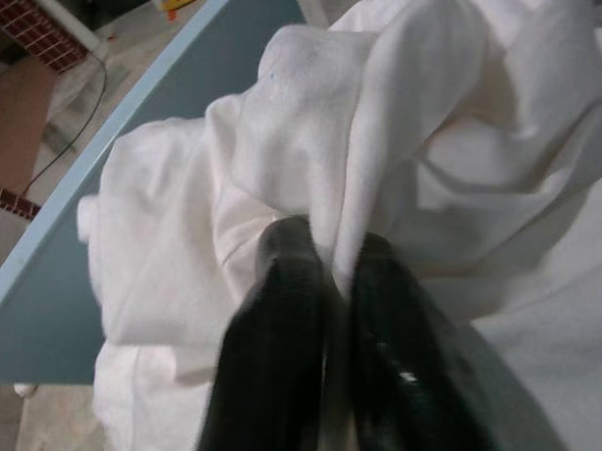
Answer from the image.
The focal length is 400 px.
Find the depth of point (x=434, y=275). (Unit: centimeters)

10.2 cm

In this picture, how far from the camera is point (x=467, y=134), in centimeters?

9.9 cm

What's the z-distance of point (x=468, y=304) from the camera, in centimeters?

9.5 cm

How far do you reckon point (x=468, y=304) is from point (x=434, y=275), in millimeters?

11 mm

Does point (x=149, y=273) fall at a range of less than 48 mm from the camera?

no

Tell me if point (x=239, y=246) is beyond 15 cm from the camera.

no

